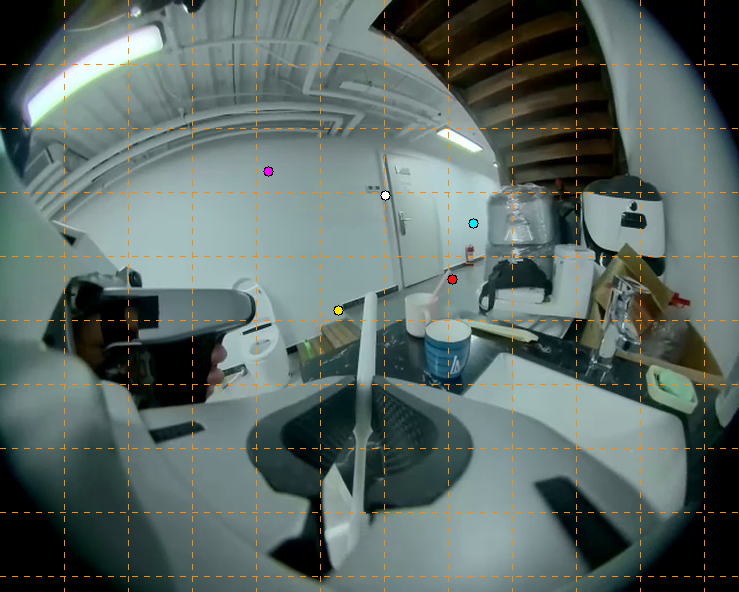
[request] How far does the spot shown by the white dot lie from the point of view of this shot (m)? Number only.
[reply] 2.23
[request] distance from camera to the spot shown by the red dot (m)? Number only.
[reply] 2.74
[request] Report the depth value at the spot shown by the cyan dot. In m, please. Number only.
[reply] 3.31
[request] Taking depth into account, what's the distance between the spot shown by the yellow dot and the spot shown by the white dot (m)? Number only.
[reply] 1.68
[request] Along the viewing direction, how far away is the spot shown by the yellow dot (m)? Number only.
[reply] 2.21
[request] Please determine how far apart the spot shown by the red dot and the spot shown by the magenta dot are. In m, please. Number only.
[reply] 2.97
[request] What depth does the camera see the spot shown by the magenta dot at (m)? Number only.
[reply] 1.52
